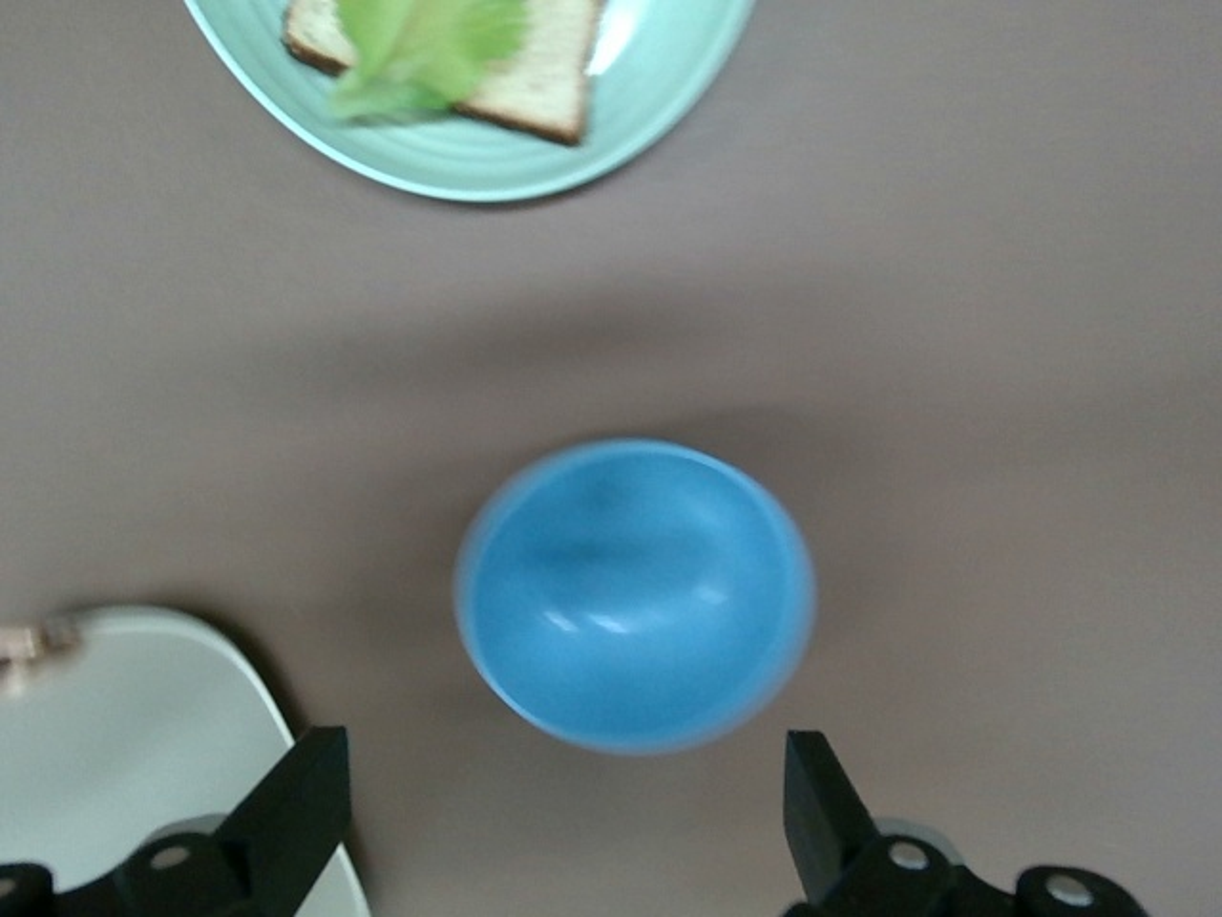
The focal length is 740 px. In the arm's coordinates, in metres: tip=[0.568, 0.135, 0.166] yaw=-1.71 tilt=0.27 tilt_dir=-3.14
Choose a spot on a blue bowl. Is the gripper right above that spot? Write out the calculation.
Blue bowl: pixel (634, 587)
Spot straight below the gripper: (576, 495)
Gap right in the image ≈ 0.024 m
Gap up in the image ≈ -0.051 m
Image right, in the arm's axes = (cos(yaw), sin(yaw)) = (cos(-1.71), sin(-1.71)) = (-0.139, -0.990)
Image up, in the arm's axes = (-sin(yaw), cos(yaw)) = (0.990, -0.139)
Move = gap right × image right + gap up × image up = 0.024 × (-0.139, -0.990) + (-0.051) × (0.990, -0.139) = (-0.054, -0.017) m
Goal = tip + move = (0.568, 0.135) + (-0.054, -0.017) = (0.514, 0.118) m
Distance to move = √((-0.054)² + (-0.017)²) = 0.057 m
Lined up (within 0.02 m)? 0.057 ≥ 0.02, so no
